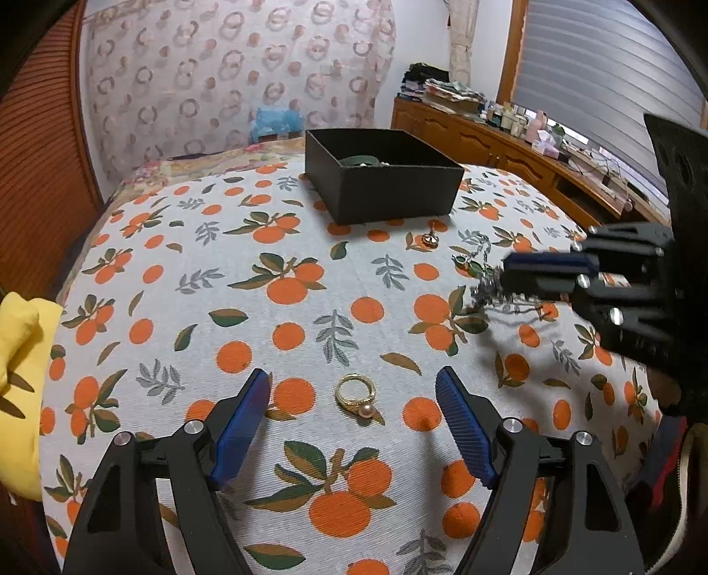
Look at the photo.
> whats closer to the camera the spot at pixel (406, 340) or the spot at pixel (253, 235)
Pretty sure it's the spot at pixel (406, 340).
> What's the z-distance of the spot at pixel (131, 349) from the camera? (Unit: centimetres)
13.3 centimetres.
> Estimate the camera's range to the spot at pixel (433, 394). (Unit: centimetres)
The depth is 14.0 centimetres.
